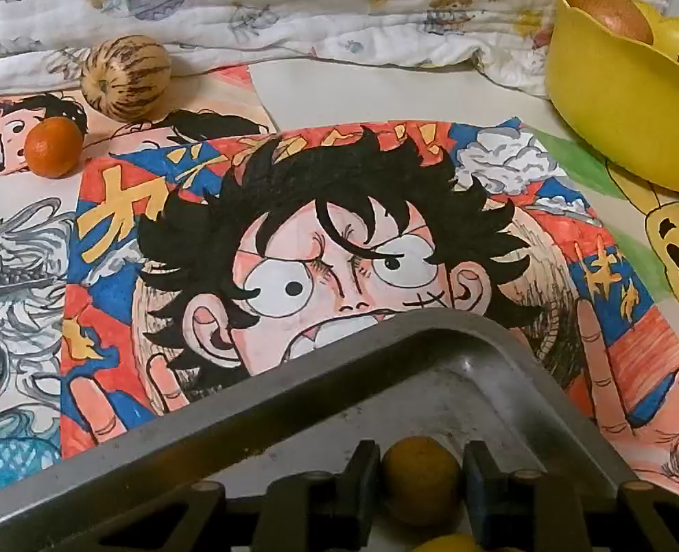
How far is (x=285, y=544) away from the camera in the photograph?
75 millimetres

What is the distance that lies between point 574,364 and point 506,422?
0.05 m

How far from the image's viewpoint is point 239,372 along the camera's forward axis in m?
0.19

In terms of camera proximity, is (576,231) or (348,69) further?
(348,69)

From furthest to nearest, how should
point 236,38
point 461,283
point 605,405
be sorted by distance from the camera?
1. point 236,38
2. point 461,283
3. point 605,405

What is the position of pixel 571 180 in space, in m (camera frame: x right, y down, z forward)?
(0.128, -0.056, 0.261)

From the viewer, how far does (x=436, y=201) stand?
256mm

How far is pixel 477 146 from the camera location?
0.29 meters

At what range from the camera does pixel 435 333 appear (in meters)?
0.19

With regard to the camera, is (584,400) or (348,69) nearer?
(584,400)

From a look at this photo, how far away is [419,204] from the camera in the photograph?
25.2 centimetres

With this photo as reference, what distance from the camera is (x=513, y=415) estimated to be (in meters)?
0.18

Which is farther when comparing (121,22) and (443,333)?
(121,22)

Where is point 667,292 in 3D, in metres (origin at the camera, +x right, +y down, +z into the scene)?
(0.177, 0.005, 0.235)

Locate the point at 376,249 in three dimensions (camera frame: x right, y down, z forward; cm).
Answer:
(1.6, -1.2, 22.9)

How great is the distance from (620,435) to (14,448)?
23.7cm

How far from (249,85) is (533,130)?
0.19 m

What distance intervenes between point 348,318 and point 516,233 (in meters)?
0.11

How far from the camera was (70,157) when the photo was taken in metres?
0.24

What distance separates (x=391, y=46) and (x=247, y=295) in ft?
0.77

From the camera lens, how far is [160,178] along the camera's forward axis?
0.25 m

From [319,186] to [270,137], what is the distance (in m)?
0.05

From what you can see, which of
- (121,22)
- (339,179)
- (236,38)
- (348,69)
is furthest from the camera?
(348,69)
